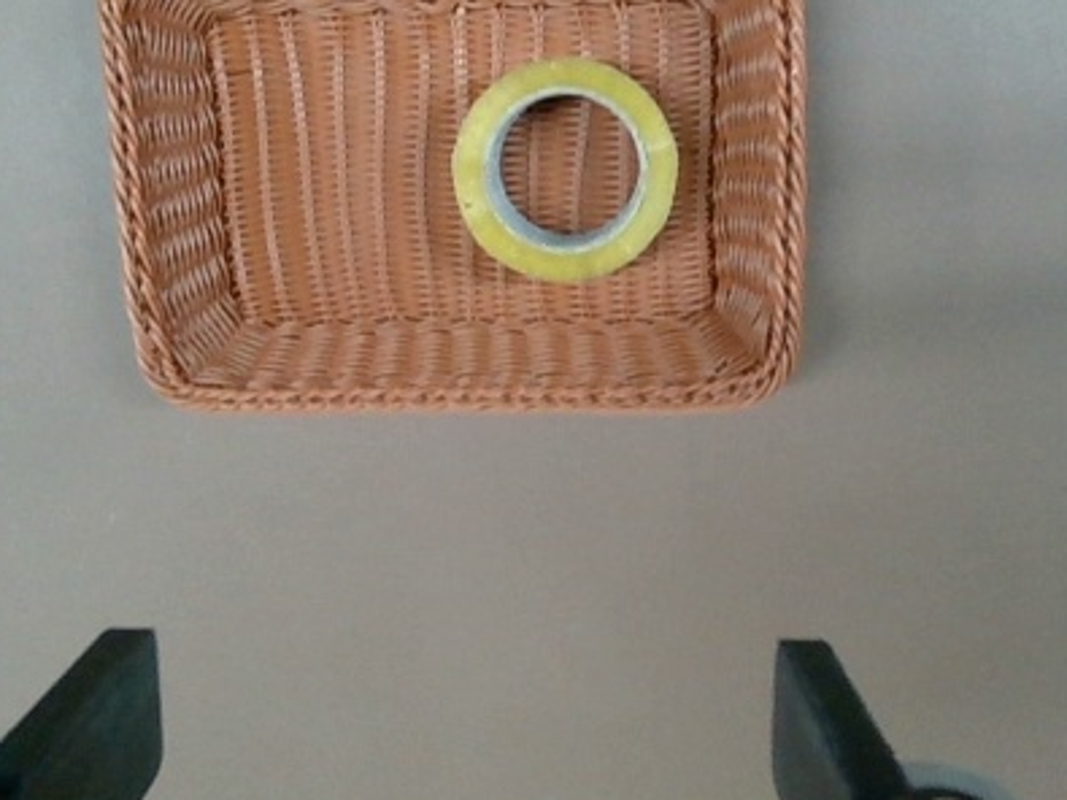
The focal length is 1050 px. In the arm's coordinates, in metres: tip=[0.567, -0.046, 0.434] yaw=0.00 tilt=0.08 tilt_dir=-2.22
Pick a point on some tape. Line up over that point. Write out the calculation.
Tape: at (547, 255)
Spot straight below the gripper: (553, 296)
Gap right in the image ≈ -0.001 m
Gap up in the image ≈ 0.029 m
Image right, in the arm's axes = (cos(yaw), sin(yaw)) = (cos(0.00), sin(0.00)) = (1.000, 0.000)
Image up, in the arm's axes = (-sin(yaw), cos(yaw)) = (0.000, 1.000)
Move = gap right × image right + gap up × image up = -0.001 × (1.000, 0.000) + 0.029 × (0.000, 1.000) = (-0.001, 0.029) m
Target = tip + move = (0.567, -0.046) + (-0.001, 0.029) = (0.566, -0.017) m
Distance to move = √((-0.001)² + 0.029²) = 0.029 m
Lined up before moving (within 0.02 m)? 0.029 ≥ 0.02, so no
